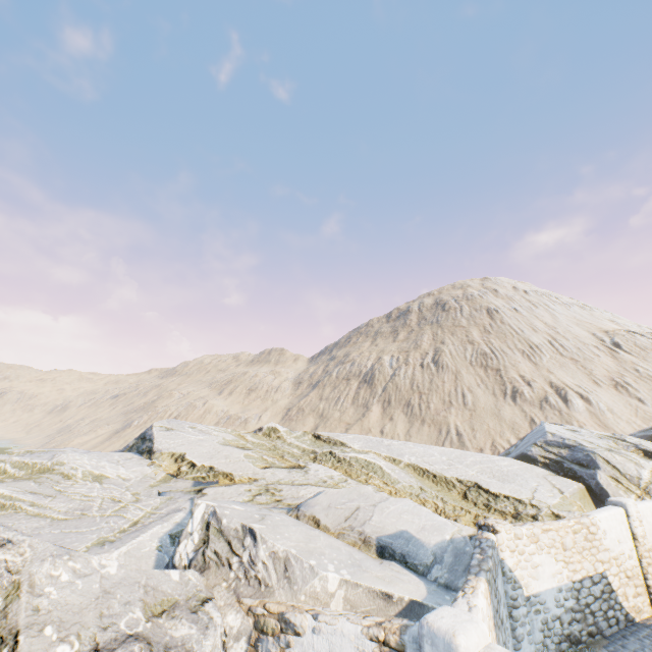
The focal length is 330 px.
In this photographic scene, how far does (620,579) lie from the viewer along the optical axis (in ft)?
33.9

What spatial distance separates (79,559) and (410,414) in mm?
51195

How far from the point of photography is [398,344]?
76.5 metres

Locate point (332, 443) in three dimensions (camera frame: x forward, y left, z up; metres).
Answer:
(16.47, -0.33, -5.94)

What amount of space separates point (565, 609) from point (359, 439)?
9481 millimetres

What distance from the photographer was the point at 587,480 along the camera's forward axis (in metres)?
15.9

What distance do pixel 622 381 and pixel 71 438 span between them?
11108cm

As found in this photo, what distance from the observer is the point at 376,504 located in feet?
30.6

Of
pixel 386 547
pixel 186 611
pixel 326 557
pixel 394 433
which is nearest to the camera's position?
pixel 186 611

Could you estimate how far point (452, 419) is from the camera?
156ft

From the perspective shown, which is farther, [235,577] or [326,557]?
[326,557]

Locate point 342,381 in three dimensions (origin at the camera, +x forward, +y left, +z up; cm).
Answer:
(7050, -364, -1201)

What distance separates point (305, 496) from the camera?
456 inches

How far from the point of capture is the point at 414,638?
447 centimetres

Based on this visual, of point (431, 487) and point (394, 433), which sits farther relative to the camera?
point (394, 433)

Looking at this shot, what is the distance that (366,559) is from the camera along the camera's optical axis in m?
7.23

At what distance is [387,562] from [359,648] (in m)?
2.96

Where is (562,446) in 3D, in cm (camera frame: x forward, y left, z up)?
(1850, -1344, -685)

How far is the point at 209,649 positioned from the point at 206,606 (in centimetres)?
67

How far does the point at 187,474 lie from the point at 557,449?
19.5m

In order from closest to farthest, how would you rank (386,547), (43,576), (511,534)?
(43,576) → (386,547) → (511,534)

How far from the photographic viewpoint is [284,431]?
1709 centimetres

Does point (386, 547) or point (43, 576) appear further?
point (386, 547)
